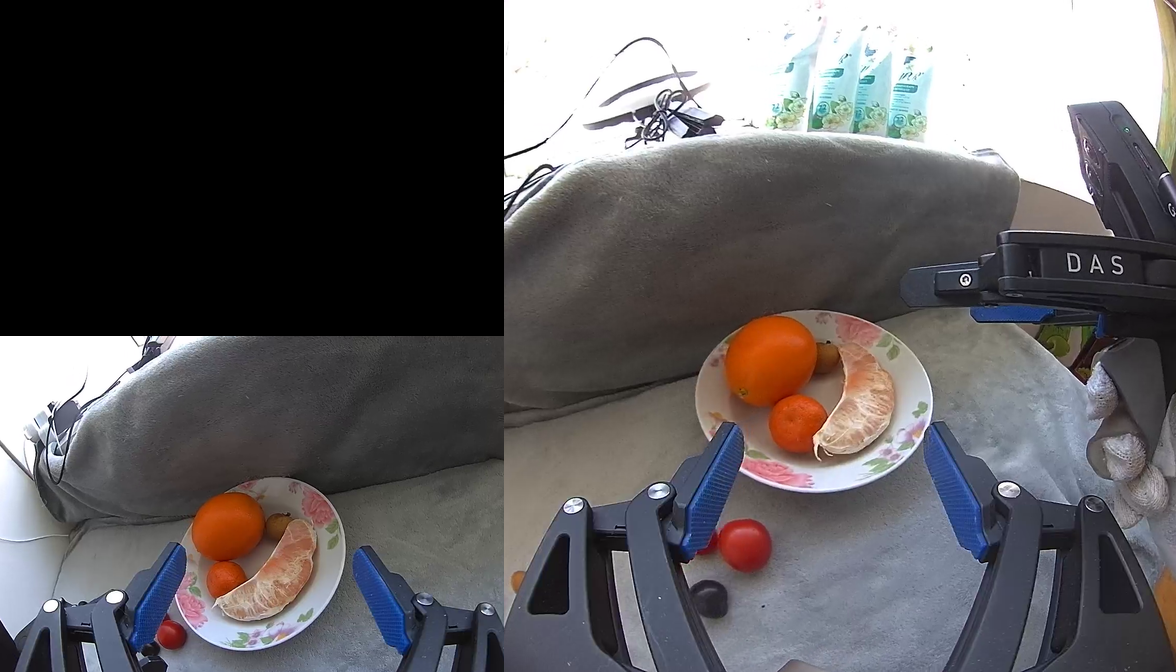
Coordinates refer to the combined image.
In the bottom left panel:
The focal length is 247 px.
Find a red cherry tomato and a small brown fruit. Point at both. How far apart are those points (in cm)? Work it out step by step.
Red cherry tomato: pixel (172, 633), depth: about 20.3 cm
Small brown fruit: pixel (278, 525), depth: about 23.2 cm
Gap across the image: about 15.6 cm
Depth gap = 23.2 - 20.3 = 2.9 cm
Straight-line distance = sqrt(gap across the image^2 + depth gap^2) = sqrt(15.6^2 + 2.9^2) = 15.9 cm
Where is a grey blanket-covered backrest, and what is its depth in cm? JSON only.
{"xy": [306, 397], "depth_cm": 17.6}
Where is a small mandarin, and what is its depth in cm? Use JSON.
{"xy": [224, 577], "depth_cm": 20.7}
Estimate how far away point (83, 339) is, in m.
0.574
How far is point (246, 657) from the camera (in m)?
0.183
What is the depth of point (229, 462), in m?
0.247
